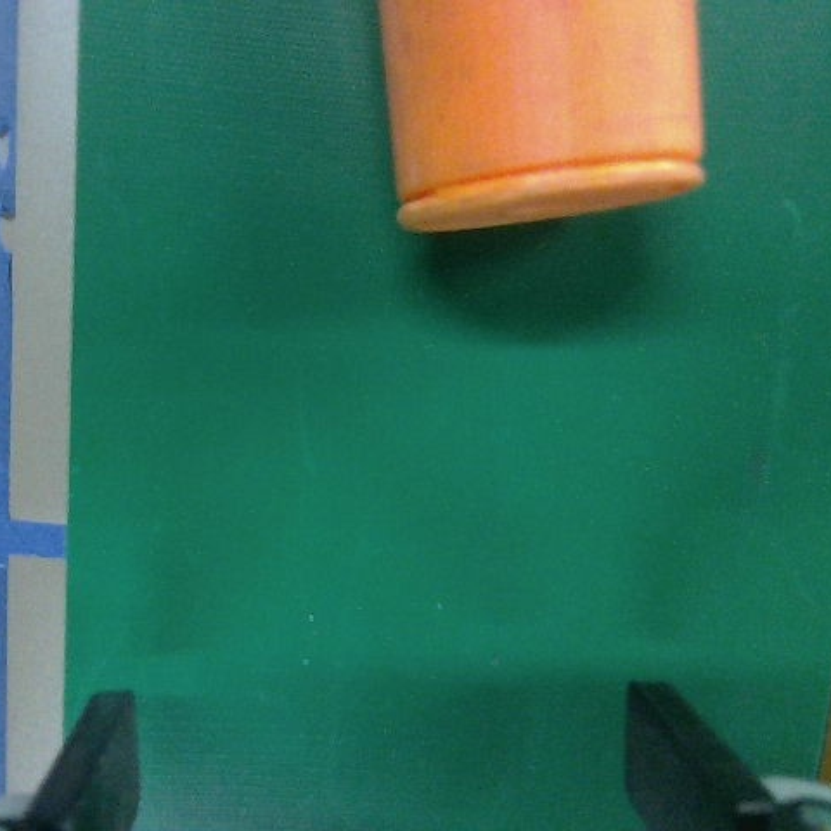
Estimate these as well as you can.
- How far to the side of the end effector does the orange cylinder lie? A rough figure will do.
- 2 centimetres right
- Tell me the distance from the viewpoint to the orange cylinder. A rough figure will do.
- 11 centimetres
